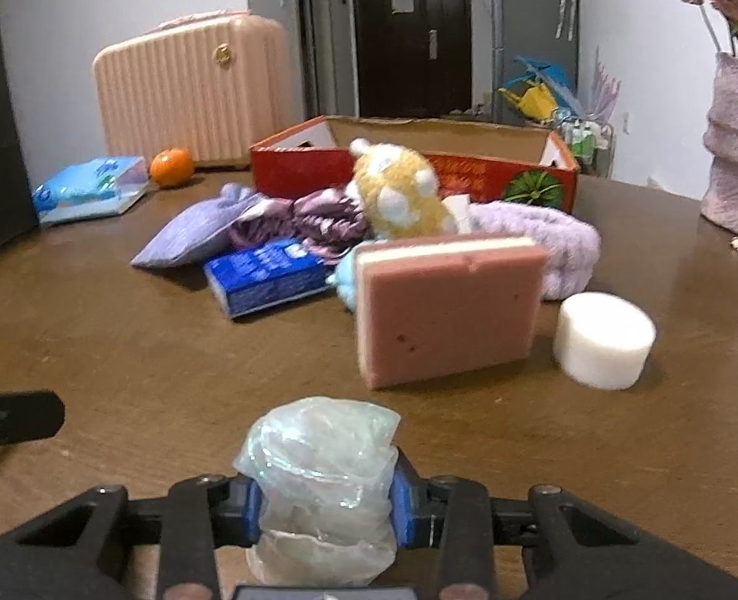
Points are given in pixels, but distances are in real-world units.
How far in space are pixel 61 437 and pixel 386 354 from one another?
0.187m

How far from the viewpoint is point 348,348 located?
0.282 meters

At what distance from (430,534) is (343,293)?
0.707 ft

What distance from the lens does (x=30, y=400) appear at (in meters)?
0.137

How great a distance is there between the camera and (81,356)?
10.96 inches

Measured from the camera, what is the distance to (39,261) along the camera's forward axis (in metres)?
0.433

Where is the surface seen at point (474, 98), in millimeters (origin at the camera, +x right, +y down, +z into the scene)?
(1109, -2085, 4473)

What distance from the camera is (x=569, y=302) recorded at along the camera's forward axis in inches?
10.47

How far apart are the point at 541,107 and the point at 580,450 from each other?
261.8cm

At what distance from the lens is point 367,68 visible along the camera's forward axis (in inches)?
178.43

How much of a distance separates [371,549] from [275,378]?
16.1 cm

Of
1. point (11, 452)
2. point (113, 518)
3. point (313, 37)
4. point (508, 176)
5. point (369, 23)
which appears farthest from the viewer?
point (369, 23)

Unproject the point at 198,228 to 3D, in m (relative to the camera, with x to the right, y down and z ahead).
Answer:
(-0.137, -0.060, 0.363)

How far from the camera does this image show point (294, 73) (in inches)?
128.35

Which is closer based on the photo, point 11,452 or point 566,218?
point 11,452

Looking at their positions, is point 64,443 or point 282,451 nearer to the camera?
point 282,451

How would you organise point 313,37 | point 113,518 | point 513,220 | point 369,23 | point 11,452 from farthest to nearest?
point 369,23 → point 313,37 → point 513,220 → point 11,452 → point 113,518

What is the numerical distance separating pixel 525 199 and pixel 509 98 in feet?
8.513

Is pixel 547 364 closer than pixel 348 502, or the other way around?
pixel 348 502

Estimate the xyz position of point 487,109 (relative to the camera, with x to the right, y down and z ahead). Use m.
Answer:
(1.176, -1.865, 4.247)

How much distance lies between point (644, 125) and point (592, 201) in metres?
1.262

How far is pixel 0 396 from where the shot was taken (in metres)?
0.125

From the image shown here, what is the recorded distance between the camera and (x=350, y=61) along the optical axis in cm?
440.9
